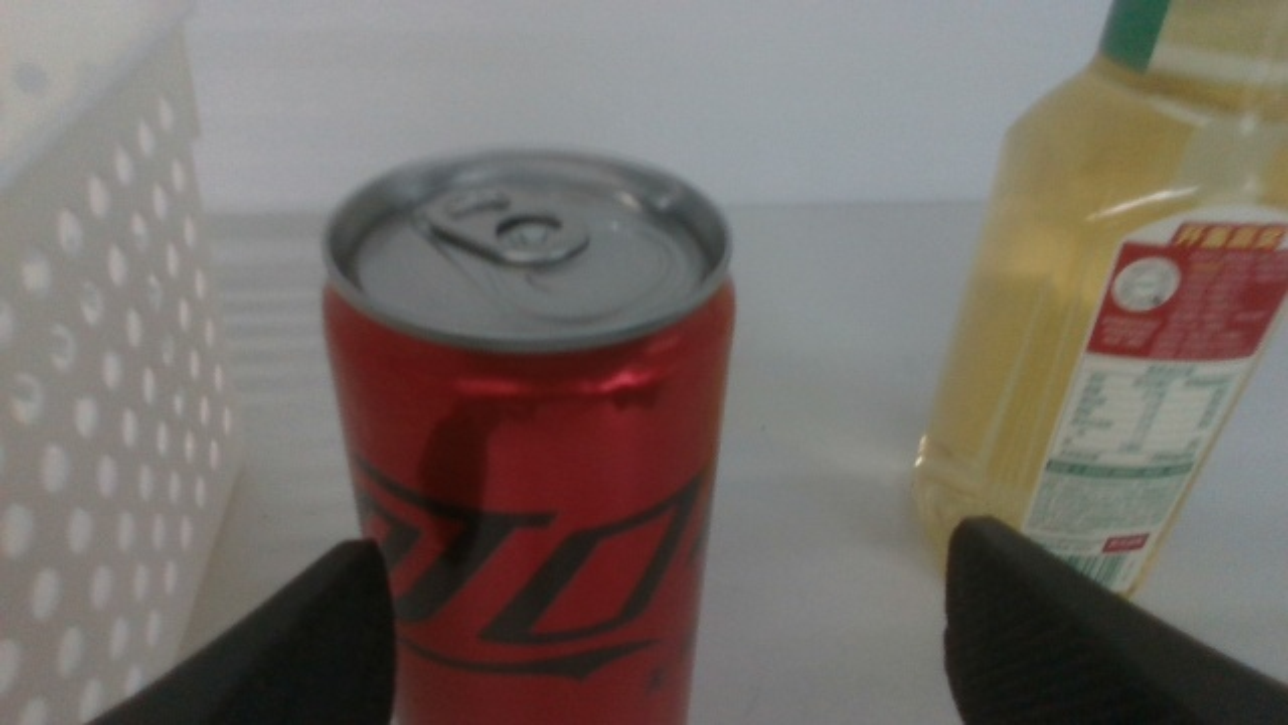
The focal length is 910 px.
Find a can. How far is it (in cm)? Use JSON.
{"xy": [528, 444], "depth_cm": 11.5}
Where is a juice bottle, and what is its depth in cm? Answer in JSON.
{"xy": [1128, 343], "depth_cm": 20.1}
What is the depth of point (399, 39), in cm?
40.9
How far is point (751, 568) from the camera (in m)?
0.270
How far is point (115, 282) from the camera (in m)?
0.187
